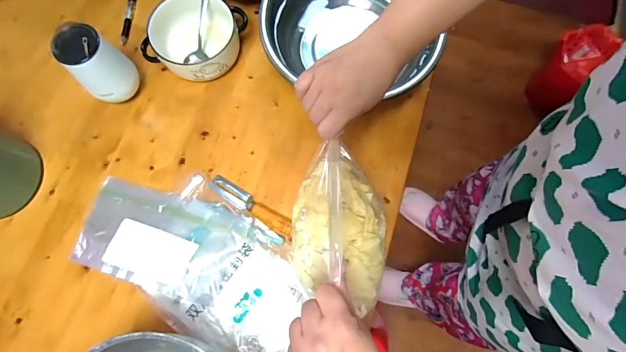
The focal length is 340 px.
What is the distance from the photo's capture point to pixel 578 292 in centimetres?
28.2

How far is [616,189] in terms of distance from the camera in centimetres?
24.6

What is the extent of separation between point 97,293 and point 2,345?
152 millimetres

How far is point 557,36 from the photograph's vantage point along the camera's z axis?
1.586 metres

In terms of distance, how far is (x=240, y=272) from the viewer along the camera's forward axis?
1.709 feet

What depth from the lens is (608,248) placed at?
250 millimetres

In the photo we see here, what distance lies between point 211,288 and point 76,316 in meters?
0.223

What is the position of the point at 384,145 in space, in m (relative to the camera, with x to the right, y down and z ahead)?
(0.128, -0.055, 0.620)

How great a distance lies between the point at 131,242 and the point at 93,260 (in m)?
0.064

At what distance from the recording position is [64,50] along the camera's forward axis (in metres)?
0.497

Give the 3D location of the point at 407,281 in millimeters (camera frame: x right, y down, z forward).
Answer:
(321, 361, 1171)

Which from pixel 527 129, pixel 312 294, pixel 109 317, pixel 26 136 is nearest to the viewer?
pixel 312 294

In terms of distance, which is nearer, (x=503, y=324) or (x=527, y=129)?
(x=503, y=324)

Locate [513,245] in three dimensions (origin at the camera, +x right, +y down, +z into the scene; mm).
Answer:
(251, 87, 431)

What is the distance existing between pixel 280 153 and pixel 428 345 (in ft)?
3.428

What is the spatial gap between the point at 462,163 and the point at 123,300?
4.121ft

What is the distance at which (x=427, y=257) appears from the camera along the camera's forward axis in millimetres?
1319

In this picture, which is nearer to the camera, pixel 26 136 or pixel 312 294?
pixel 312 294

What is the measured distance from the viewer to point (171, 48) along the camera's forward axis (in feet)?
1.997

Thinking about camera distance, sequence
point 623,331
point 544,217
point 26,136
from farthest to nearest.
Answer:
point 26,136
point 544,217
point 623,331

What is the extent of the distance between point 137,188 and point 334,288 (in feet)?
1.329

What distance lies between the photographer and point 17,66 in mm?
634

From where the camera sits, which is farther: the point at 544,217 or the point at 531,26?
the point at 531,26
